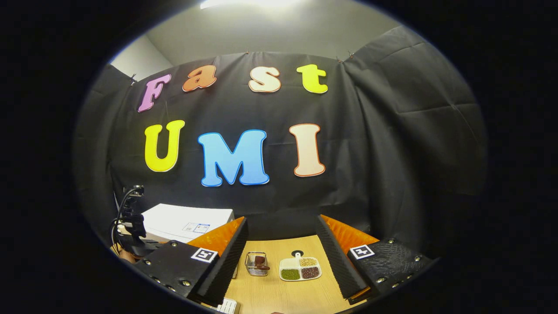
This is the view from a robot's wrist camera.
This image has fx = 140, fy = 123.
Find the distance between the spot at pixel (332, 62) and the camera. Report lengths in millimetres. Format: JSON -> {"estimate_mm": 754}
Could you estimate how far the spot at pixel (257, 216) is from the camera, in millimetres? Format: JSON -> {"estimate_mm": 625}
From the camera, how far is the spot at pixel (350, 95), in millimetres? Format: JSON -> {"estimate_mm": 707}
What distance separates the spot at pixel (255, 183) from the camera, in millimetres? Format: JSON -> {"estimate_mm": 640}
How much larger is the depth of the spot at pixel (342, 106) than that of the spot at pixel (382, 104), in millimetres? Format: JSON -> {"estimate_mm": 189}
